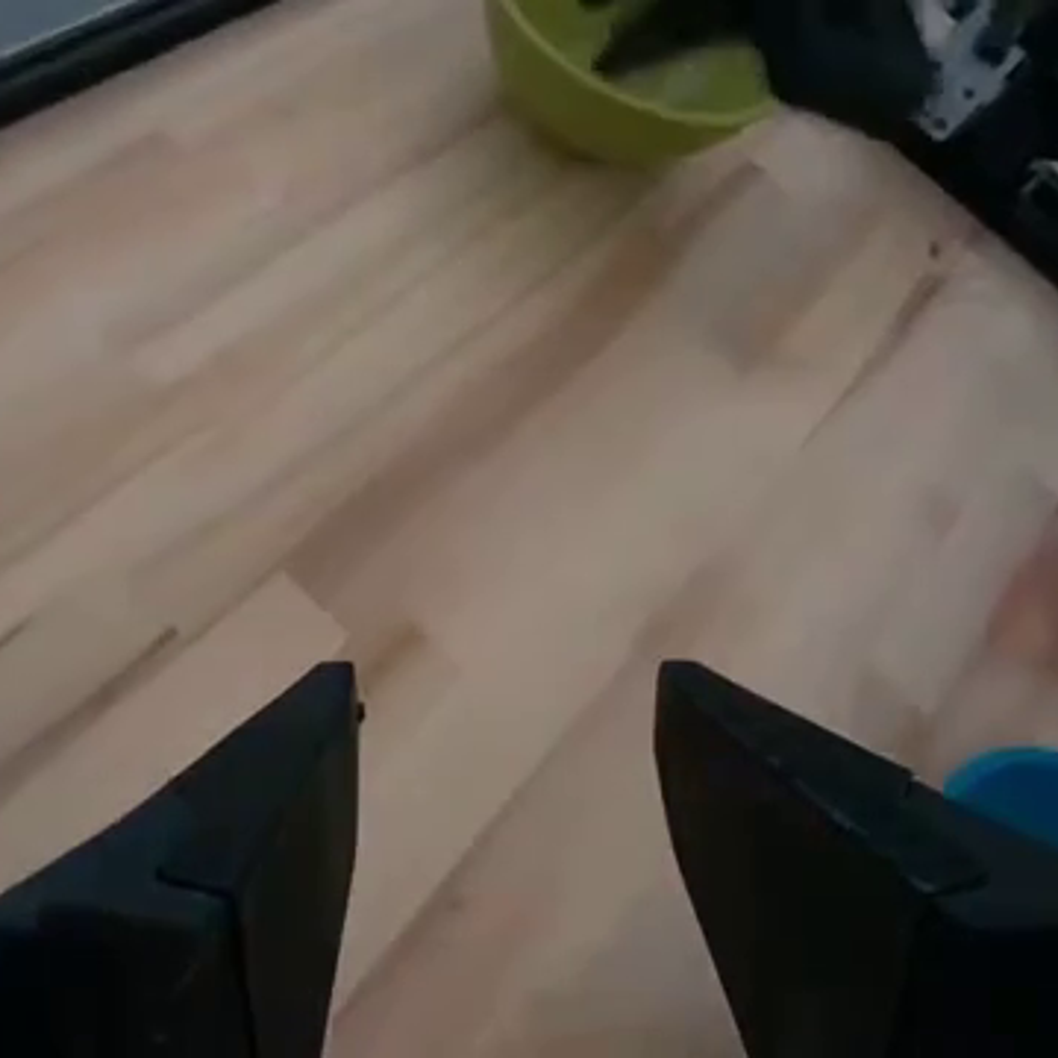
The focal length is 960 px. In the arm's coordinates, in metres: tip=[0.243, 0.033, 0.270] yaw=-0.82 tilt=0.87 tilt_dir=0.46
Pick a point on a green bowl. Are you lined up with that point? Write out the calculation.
Green bowl: pixel (656, 116)
Going straight down, the gripper lands at: (218, 919)
Offset right in the image ≈ 0.166 m
Offset up in the image ≈ 0.369 m
Image right, in the arm's axes = (cos(yaw), sin(yaw)) = (cos(-0.82), sin(-0.82)) = (0.682, -0.731)
Image up, in the arm's axes = (-sin(yaw), cos(yaw)) = (0.731, 0.682)
Move = offset right * image right + offset up * image up = 0.166 * (0.682, -0.731) + 0.369 * (0.731, 0.682) = (0.383, 0.130) m
Target = tip + move = (0.243, 0.033) + (0.383, 0.130) = (0.626, 0.163) m
Length of the move = sqrt(0.383^2 + 0.130^2) = 0.404 m
Lined up (within 0.02 m)? 0.404 >= 0.02, so no
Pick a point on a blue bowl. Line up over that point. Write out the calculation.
Blue bowl: pixel (1030, 789)
Going straight down, the gripper lands at: (218, 919)
Offset right in the image ≈ 0.325 m
Offset up in the image ≈ 0.054 m
Image right, in the arm's axes = (cos(yaw), sin(yaw)) = (cos(-0.82), sin(-0.82)) = (0.682, -0.731)
Image up, in the arm's axes = (-sin(yaw), cos(yaw)) = (0.731, 0.682)
Move = offset right * image right + offset up * image up = 0.325 * (0.682, -0.731) + 0.054 * (0.731, 0.682) = (0.261, -0.201) m
Target = tip + move = (0.243, 0.033) + (0.261, -0.201) = (0.504, -0.168) m
Length of the move = sqrt(0.261^2 + (-0.201)^2) = 0.329 m
Lined up before the move (within 0.02 m)? 0.329 >= 0.02, so no
